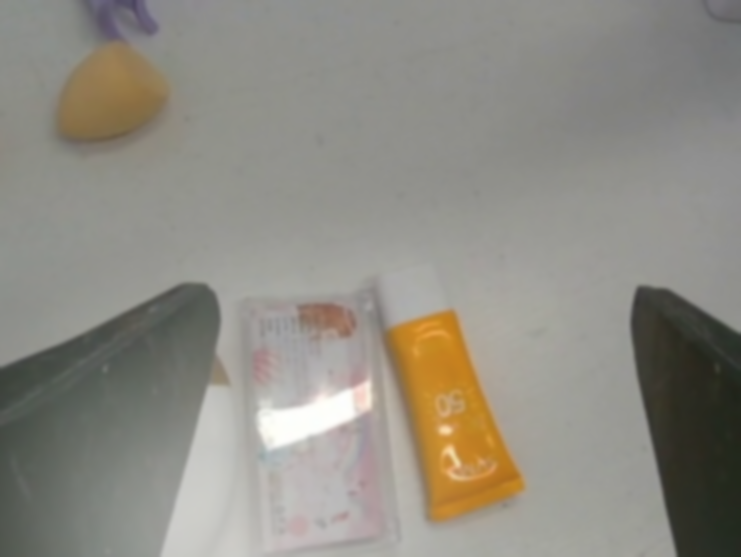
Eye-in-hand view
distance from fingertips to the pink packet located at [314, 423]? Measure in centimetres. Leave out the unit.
21
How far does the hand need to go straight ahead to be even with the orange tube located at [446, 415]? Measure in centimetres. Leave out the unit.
7
